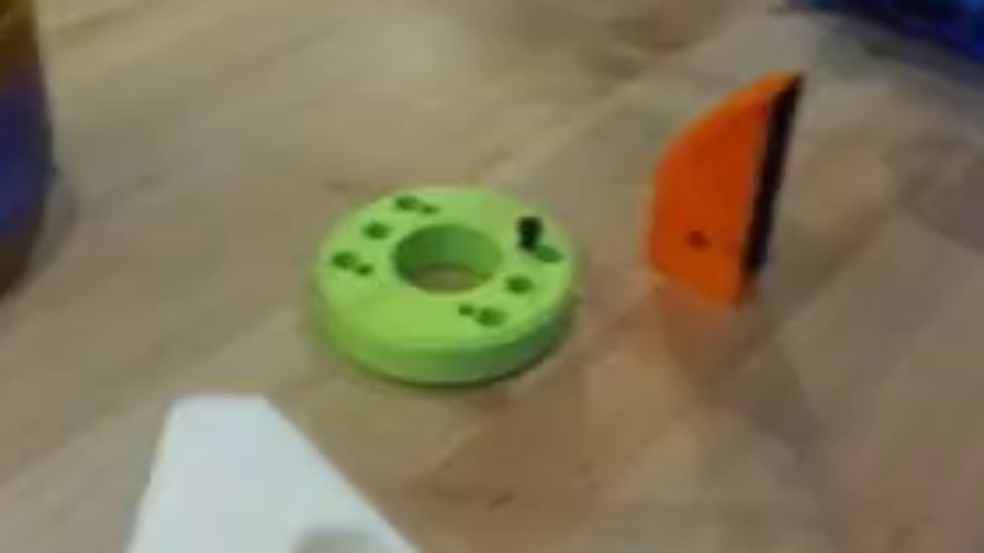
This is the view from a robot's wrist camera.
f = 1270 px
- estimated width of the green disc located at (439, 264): 86 millimetres.
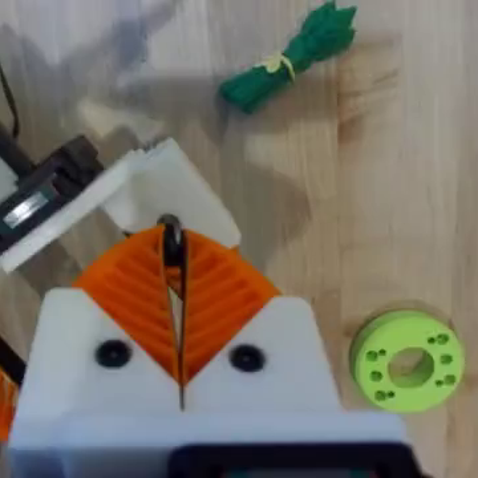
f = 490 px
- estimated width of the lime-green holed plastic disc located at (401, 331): 91 millimetres.
